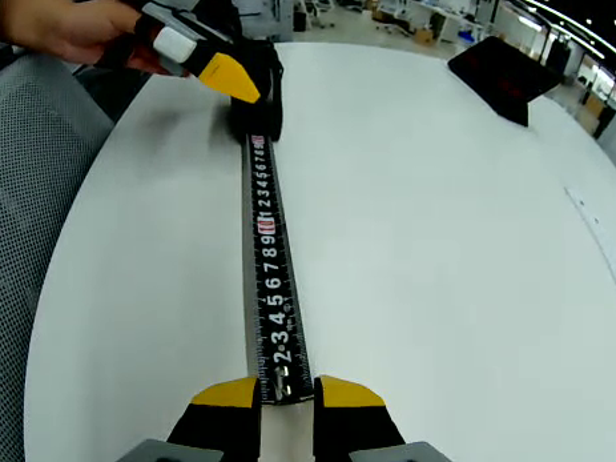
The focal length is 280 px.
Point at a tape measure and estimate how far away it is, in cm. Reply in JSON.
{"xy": [277, 321], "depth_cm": 13.0}
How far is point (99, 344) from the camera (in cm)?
14.1
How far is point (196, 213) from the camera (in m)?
0.202
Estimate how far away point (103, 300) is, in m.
0.158
